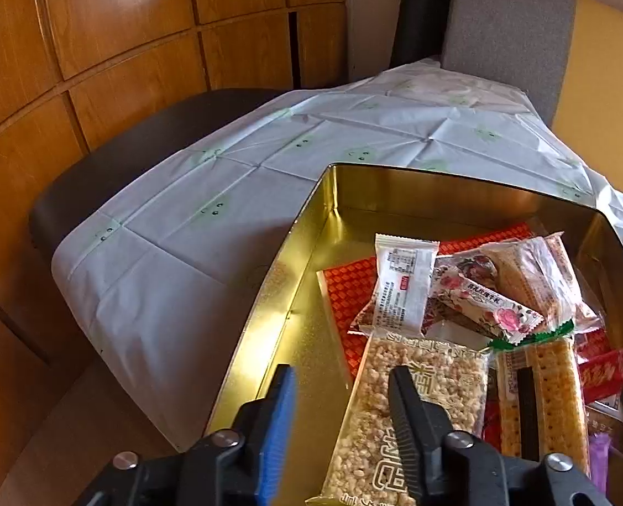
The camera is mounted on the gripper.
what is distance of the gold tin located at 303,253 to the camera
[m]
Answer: roughly 0.27 meters
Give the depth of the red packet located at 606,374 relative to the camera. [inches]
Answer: roughly 5 inches
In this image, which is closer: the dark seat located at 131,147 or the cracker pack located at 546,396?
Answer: the cracker pack
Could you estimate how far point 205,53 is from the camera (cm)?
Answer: roughly 78 centimeters
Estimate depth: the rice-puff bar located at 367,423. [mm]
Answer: roughly 157 millimeters
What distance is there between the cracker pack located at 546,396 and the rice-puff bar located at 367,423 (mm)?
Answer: roughly 99 millimeters
